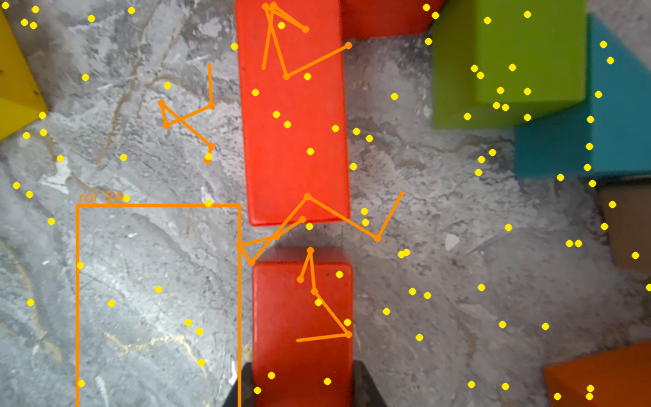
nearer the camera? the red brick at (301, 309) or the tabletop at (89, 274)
red brick
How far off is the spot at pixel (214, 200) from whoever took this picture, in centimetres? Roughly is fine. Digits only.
11
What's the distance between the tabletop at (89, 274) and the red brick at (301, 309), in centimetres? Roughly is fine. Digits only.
9
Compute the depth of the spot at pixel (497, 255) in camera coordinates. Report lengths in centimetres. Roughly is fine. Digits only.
11
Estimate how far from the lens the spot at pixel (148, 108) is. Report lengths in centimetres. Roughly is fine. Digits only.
11
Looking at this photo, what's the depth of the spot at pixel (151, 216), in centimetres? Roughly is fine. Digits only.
11
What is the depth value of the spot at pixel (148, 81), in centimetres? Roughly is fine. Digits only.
11
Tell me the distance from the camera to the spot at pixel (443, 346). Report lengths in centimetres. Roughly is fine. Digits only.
11
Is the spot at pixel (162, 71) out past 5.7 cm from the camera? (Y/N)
Y
